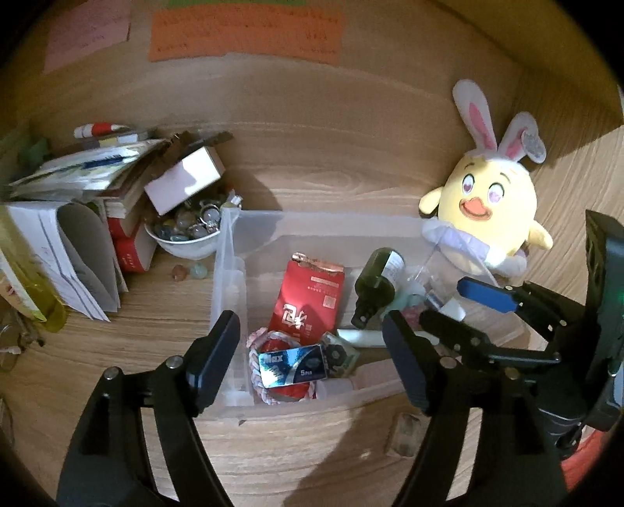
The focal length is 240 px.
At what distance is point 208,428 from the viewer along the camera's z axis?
0.133 metres

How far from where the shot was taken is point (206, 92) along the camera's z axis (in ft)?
0.649

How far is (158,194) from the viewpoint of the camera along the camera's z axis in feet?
0.615

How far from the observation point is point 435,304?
0.220 m

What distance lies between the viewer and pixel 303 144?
269 mm

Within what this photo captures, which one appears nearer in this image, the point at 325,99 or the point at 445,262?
the point at 325,99

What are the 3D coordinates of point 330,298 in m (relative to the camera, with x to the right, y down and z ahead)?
(0.017, 0.042, 0.214)

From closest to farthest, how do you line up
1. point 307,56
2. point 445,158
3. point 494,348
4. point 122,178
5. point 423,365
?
point 423,365 < point 494,348 < point 122,178 < point 307,56 < point 445,158

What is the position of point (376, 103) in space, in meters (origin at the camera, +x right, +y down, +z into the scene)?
(0.079, -0.182, 0.246)

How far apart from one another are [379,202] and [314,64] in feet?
0.731

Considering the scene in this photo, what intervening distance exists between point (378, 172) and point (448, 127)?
0.444 feet

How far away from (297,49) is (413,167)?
0.762ft

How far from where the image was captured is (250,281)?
24.2 cm

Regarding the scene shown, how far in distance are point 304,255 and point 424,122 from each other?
0.248 metres

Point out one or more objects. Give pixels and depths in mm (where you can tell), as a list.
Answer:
- red packet [308, 296]: 212 mm
- dark green bottle [376, 277]: 217 mm
- clear plastic bin [230, 242]

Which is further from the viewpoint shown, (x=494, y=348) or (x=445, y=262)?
(x=445, y=262)

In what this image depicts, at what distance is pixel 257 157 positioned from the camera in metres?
0.268

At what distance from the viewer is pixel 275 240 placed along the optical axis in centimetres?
22.9
